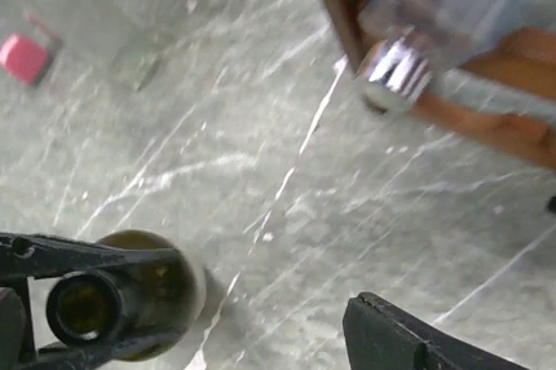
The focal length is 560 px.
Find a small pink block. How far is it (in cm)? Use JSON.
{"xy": [23, 56], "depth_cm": 60.9}
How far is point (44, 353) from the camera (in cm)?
22.6
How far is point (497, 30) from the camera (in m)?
0.262
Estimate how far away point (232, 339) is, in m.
0.477
